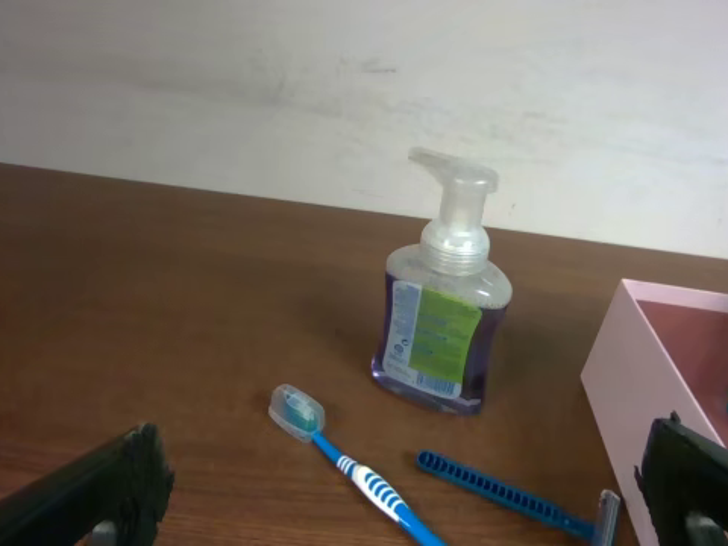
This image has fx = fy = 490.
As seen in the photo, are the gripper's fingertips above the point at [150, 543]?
Yes
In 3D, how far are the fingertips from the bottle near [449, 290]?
Roughly 0.199 meters
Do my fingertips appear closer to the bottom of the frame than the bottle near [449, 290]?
Yes
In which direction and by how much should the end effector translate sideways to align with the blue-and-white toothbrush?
0.070 meters left
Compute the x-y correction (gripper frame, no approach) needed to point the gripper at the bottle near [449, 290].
0.024 meters right, 0.064 meters down
